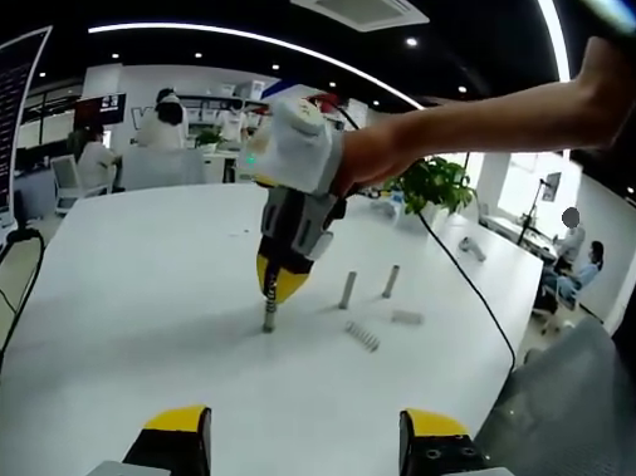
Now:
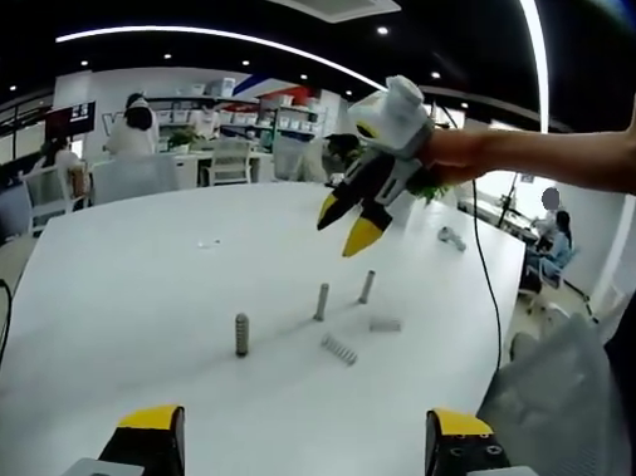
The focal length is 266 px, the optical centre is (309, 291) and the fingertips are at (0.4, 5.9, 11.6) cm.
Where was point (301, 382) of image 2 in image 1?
[324, 363]
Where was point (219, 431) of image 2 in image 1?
[241, 406]
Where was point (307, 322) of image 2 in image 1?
[332, 308]
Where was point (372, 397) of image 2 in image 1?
[393, 383]
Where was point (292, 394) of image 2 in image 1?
[315, 374]
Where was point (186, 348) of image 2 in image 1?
[212, 325]
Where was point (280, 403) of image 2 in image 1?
[304, 382]
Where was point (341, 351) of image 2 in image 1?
[364, 336]
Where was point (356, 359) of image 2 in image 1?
[379, 345]
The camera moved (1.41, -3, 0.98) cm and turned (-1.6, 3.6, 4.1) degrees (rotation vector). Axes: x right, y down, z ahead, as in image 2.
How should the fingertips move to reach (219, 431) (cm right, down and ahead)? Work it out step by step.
Match in image 1: (241, 406)
Lens distortion: too large to triangulate
Depth ≈ 21.9 cm
Right of the camera ≈ -8.7 cm
Down from the camera ≈ 13.5 cm
Offset = (right, down, depth) - fingertips = (-8.7, 13.5, 21.9) - (0.4, 5.9, 11.6) = (-9.1, 7.6, 10.3) cm
Is that point where the fingertips would close? no
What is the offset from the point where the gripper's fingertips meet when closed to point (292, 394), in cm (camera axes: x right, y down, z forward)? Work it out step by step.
Match in image 1: (315, 374)
Lens distortion: too large to triangulate
Depth ≈ 27.2 cm
Right of the camera ≈ -1.9 cm
Down from the camera ≈ 11.3 cm
Offset = (right, down, depth) - fingertips = (-1.9, 11.3, 27.2) - (0.4, 5.9, 11.6) = (-2.3, 5.4, 15.6) cm
Is that point where the fingertips would close? no
